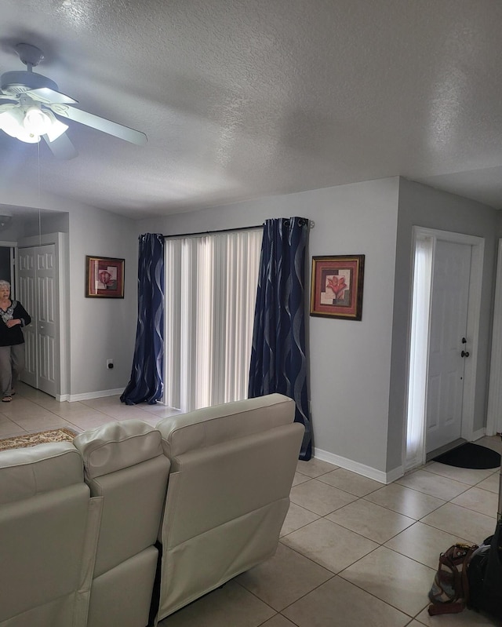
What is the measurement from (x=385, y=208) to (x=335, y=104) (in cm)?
139

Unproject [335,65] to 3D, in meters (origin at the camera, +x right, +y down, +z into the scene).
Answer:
(0.37, -1.09, 2.01)

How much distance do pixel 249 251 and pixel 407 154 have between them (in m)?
2.00

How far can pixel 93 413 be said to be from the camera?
5.32 m

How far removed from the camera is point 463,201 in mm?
4270

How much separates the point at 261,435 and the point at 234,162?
222 cm

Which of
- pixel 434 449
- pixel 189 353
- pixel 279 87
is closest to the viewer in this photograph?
pixel 279 87

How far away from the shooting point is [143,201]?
5.15 meters

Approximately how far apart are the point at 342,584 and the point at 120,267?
4.85 m

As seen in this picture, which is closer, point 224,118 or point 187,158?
point 224,118

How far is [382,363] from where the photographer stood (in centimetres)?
366

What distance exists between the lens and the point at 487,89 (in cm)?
213

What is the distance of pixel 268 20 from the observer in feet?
5.70

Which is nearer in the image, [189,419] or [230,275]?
[189,419]

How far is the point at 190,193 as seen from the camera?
180 inches

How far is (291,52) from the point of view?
76.5 inches

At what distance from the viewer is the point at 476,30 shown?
1687 millimetres

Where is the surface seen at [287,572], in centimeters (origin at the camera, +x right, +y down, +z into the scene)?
(20, 141, 250)

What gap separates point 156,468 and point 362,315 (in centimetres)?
245

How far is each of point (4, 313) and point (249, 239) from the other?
3378 mm

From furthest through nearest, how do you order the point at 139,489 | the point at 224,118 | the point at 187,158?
the point at 187,158
the point at 224,118
the point at 139,489

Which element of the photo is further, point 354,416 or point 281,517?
point 354,416

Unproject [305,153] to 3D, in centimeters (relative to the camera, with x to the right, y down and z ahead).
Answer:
(38, -112, 320)
